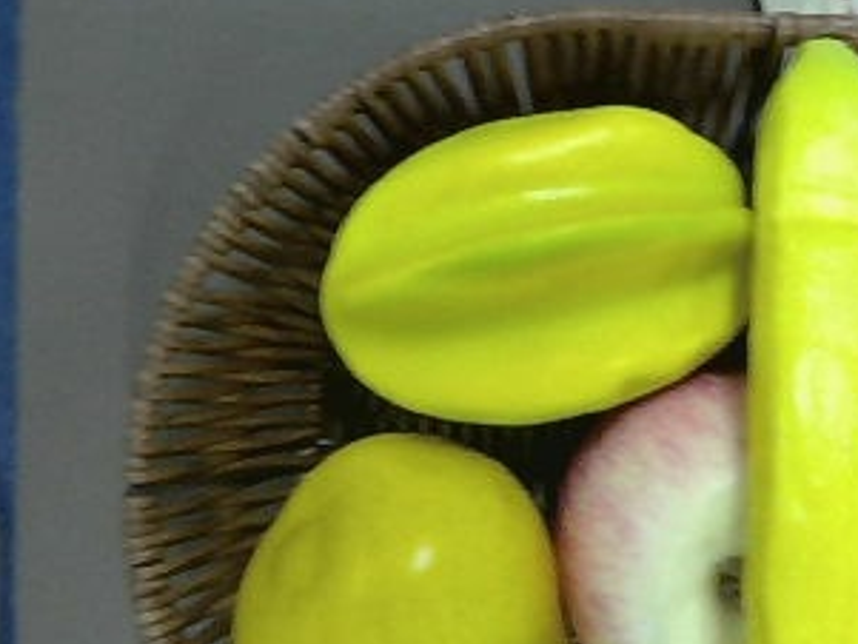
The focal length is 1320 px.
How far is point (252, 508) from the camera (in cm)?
33.6
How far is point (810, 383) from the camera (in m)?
0.264
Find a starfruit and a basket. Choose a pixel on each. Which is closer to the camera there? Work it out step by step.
Starfruit: pixel (543, 266), depth ≈ 29.3 cm
Basket: pixel (243, 400), depth ≈ 33.2 cm
Comparison: 29.3 < 33.2
Closer to the camera: starfruit
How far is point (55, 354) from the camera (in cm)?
35.2
